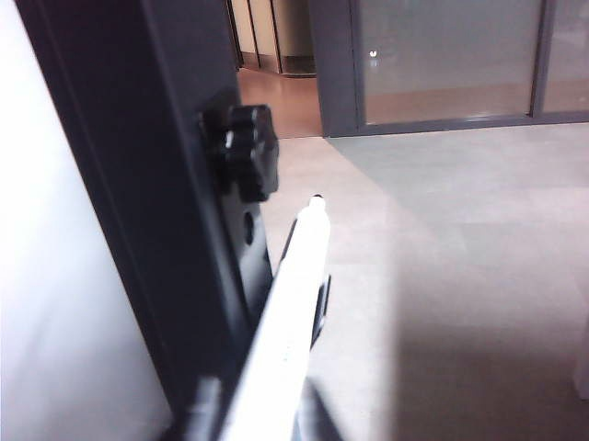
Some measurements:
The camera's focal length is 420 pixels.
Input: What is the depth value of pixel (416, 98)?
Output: about 251.8 cm
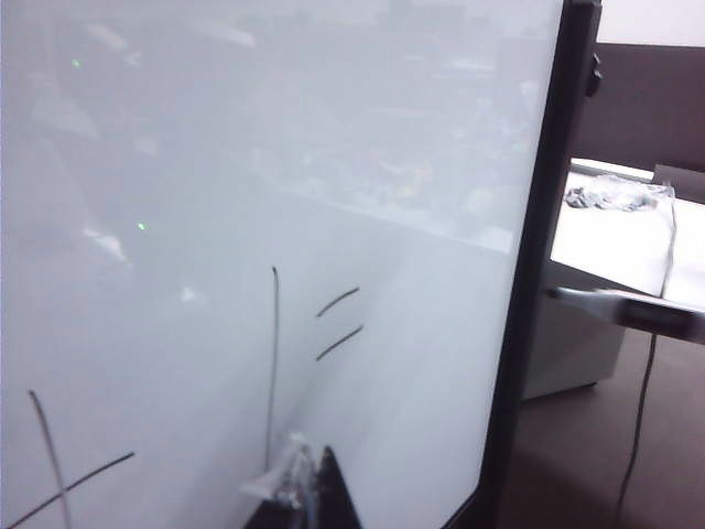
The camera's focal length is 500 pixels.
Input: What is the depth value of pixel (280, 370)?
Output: about 25.5 cm
